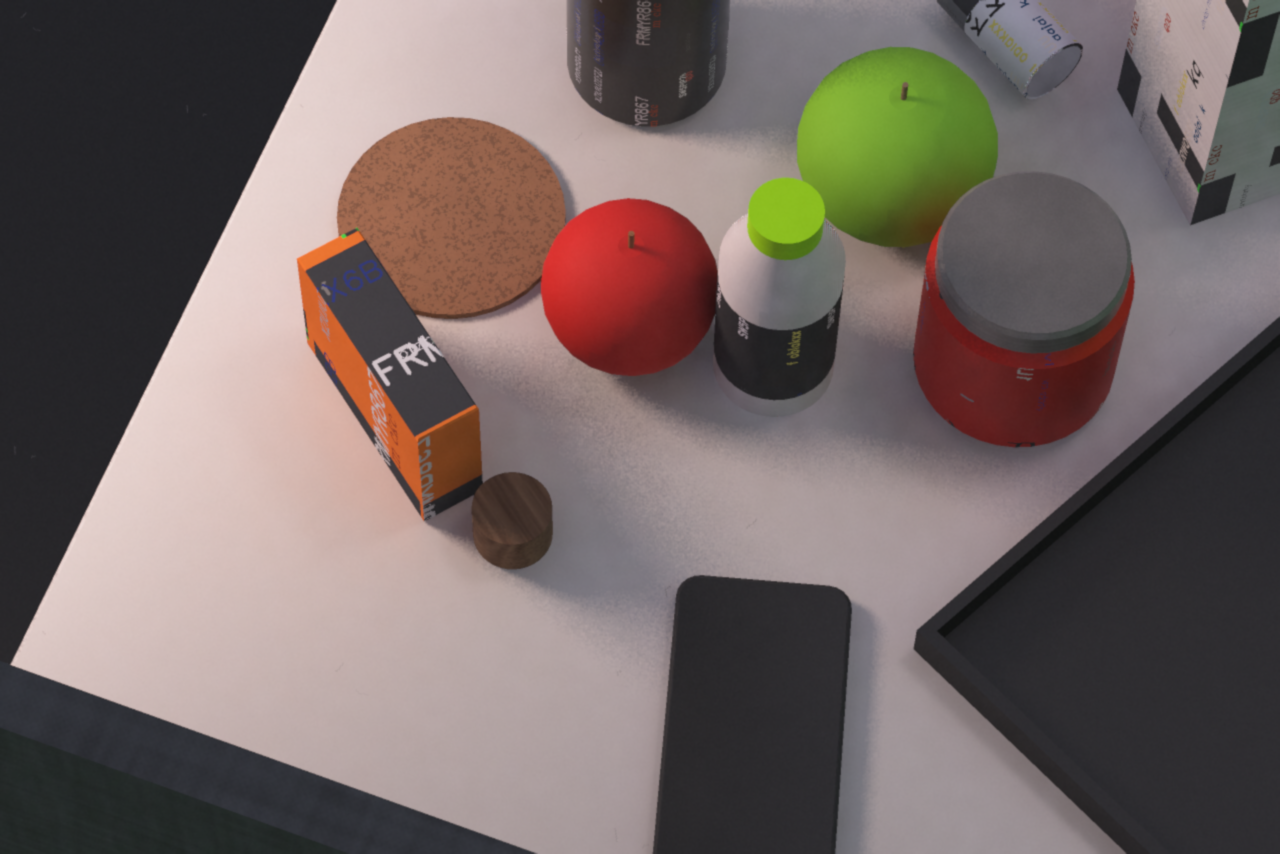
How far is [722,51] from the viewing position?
1.729 meters

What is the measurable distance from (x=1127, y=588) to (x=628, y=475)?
209 mm

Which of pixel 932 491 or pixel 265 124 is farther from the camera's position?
pixel 265 124

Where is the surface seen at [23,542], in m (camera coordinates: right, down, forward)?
(-0.386, 0.072, 2.539)

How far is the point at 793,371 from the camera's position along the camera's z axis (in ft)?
5.419

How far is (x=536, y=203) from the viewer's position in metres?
1.727

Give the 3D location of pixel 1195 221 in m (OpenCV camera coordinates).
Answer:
(0.237, -0.088, 1.728)

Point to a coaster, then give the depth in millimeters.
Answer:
(455, 214), 1724 millimeters

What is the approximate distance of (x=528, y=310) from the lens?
67.22 inches

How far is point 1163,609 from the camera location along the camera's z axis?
1644 mm

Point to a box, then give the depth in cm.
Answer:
(391,374), 161.0 cm

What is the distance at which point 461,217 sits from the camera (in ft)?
5.654

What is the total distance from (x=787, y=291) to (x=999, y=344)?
3.43 inches

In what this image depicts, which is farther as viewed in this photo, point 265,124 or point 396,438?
point 265,124

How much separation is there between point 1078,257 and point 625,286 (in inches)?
7.18

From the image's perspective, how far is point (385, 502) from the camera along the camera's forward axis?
5.463 feet

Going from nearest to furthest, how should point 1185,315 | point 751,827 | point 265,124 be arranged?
1. point 751,827
2. point 1185,315
3. point 265,124

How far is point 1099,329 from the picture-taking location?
1.611m

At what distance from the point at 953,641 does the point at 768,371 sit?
133 mm
